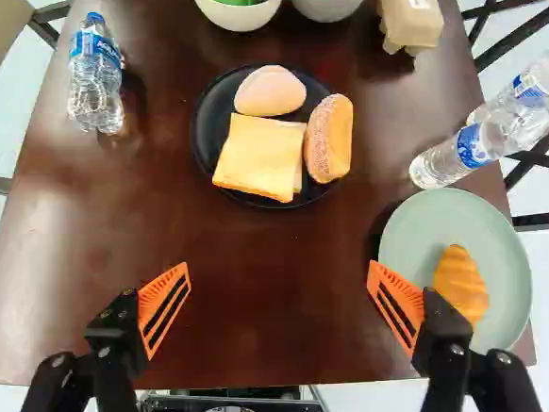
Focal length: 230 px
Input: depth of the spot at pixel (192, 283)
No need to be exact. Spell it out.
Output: Three hundred millimetres.
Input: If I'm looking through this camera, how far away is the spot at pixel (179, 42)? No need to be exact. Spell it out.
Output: Three hundred ninety-eight millimetres.
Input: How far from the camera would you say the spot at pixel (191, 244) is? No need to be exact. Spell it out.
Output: Three hundred thirteen millimetres.
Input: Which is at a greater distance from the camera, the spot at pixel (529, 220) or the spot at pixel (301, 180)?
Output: The spot at pixel (529, 220).
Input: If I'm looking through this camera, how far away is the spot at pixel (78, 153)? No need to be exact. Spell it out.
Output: Three hundred thirty millimetres.
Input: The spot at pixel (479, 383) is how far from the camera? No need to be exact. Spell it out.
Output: Ninety-three millimetres.
